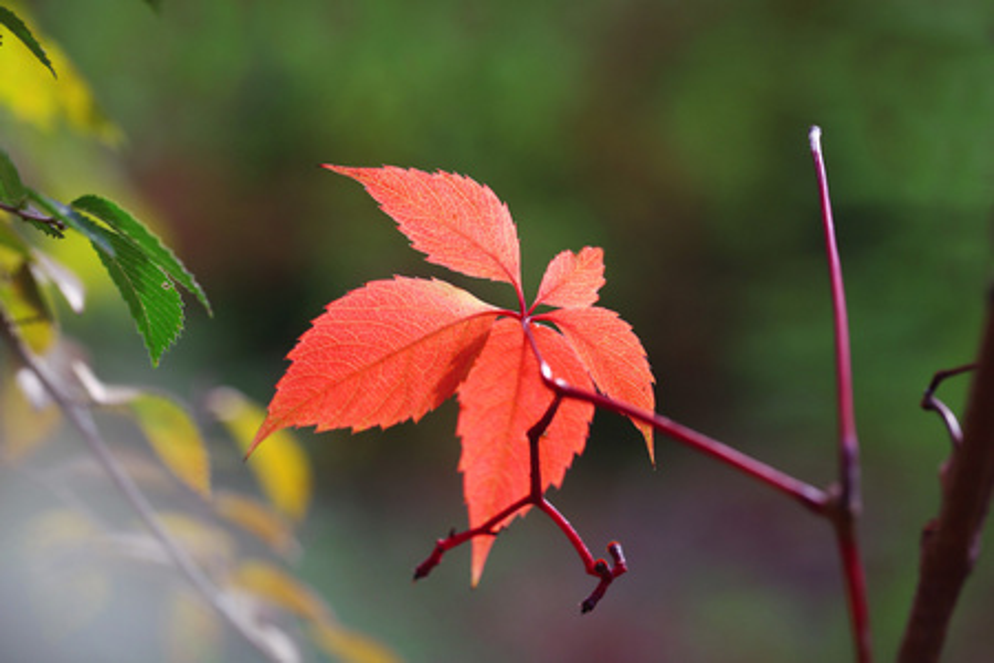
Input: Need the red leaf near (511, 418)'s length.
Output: 60 millimeters
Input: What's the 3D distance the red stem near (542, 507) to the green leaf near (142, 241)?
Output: 99 millimeters
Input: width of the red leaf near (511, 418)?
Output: 28 millimeters
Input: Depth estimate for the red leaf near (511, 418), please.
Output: 311 millimeters
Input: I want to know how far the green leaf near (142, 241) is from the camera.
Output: 289 millimeters
